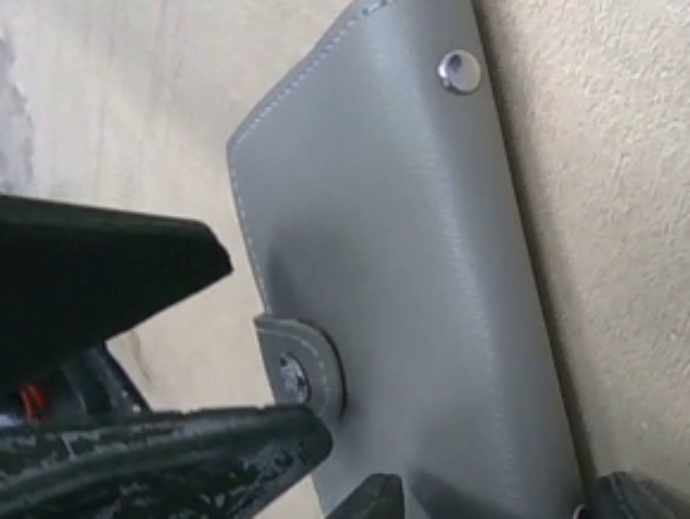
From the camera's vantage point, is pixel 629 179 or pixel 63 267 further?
pixel 63 267

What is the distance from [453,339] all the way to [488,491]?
25 millimetres

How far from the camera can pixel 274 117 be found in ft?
0.59

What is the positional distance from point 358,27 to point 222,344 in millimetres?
143

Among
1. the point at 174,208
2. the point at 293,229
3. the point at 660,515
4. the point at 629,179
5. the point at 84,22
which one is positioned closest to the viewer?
the point at 660,515

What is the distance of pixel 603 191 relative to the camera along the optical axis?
13.8 cm

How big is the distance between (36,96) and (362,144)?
26.9 centimetres

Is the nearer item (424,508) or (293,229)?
(424,508)

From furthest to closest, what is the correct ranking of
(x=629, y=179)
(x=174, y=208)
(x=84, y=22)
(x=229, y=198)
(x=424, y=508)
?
(x=84, y=22) > (x=174, y=208) > (x=229, y=198) > (x=424, y=508) > (x=629, y=179)

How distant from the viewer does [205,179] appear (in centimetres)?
26.7

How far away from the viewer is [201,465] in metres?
0.14

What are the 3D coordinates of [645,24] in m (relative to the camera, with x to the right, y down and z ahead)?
(0.041, -0.032, 0.127)

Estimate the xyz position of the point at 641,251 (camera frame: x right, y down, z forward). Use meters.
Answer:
(0.043, -0.002, 0.132)

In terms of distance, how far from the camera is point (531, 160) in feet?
0.49

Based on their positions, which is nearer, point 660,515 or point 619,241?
point 660,515

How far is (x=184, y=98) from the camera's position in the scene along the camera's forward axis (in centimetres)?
26.9

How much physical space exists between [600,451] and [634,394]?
0.045 feet

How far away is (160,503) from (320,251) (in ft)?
0.18

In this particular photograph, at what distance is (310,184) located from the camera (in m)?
0.17

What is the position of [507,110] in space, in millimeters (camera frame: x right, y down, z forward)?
(27, -24, 154)

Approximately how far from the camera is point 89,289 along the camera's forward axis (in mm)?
182

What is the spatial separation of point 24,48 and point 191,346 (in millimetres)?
160

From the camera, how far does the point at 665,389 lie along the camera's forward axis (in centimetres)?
13.2
